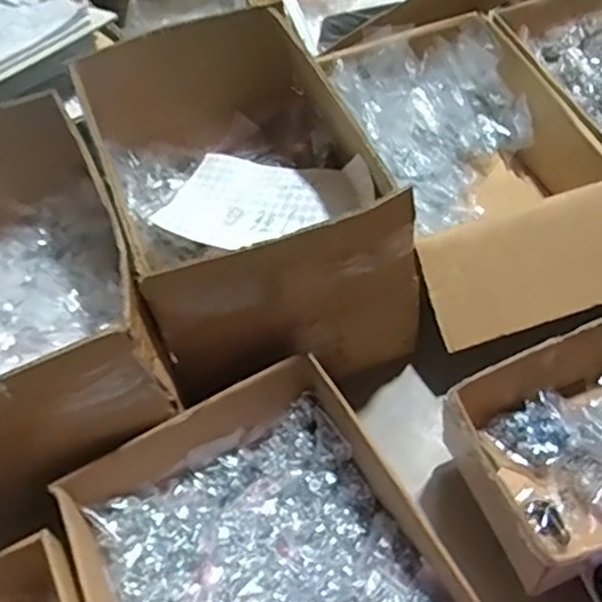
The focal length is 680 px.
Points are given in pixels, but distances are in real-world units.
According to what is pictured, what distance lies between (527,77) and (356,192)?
0.310 meters

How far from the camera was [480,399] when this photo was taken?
2.056 feet

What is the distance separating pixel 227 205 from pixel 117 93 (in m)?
0.176

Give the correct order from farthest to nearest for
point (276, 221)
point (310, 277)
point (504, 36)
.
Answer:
point (504, 36), point (276, 221), point (310, 277)

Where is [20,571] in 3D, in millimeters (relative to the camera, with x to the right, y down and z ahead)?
(-225, 219, 566)

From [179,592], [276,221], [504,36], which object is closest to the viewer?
[179,592]

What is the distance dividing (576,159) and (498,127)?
0.471 ft

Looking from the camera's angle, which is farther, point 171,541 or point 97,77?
point 97,77

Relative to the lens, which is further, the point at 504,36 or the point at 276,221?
the point at 504,36

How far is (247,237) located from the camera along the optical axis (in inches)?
27.11

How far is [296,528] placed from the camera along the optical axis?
610 mm

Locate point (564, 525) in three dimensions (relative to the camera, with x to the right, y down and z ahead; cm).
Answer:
(22.8, 19.5, 56.7)

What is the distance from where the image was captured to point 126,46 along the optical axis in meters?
0.729

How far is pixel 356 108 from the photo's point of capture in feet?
2.730

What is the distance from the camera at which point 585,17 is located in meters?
0.920

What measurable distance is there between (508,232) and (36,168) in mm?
499

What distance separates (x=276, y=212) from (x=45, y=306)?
240 millimetres

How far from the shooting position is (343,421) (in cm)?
59.1

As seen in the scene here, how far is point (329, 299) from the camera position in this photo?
637mm

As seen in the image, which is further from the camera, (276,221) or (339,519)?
(276,221)

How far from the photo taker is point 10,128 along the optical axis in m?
0.704

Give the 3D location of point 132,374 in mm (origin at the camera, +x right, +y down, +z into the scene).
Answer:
(-127, 57, 531)
